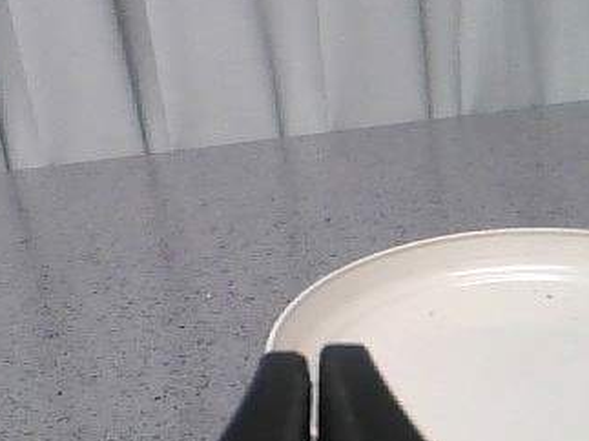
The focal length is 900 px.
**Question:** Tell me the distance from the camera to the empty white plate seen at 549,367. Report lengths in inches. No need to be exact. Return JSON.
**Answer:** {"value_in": 14}

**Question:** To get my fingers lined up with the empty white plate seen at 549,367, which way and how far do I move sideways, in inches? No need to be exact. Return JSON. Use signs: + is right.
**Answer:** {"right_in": 4}

